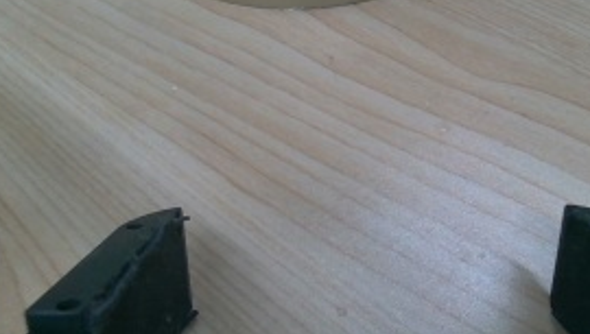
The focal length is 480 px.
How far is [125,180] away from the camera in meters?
0.122

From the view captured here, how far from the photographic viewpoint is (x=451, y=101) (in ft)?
0.423

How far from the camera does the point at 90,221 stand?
11.6 cm

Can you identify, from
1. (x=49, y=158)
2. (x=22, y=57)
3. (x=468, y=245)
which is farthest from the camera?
(x=22, y=57)

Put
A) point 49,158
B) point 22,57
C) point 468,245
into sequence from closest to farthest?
point 468,245 < point 49,158 < point 22,57

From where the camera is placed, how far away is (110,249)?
0.071m

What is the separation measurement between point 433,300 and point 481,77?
68 mm

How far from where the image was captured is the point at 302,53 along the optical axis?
142 millimetres

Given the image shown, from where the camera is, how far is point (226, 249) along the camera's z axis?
110 mm

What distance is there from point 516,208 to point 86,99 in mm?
118

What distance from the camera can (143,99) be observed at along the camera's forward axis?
0.136m

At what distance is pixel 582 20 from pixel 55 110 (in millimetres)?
157

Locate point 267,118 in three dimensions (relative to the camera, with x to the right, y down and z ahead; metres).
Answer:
(-0.007, -0.013, 0.130)

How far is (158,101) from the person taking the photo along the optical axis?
0.445 feet

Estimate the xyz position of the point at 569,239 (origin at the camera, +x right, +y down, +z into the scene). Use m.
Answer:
(0.050, 0.013, 0.082)

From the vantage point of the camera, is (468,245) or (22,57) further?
(22,57)

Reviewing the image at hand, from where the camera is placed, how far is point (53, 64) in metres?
0.146

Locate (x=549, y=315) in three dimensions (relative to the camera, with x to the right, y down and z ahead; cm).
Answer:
(5.5, 3.2, 9.6)

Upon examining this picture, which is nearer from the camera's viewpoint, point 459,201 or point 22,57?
point 459,201

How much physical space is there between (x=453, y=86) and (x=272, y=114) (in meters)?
0.051

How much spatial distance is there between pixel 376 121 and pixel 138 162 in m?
0.063
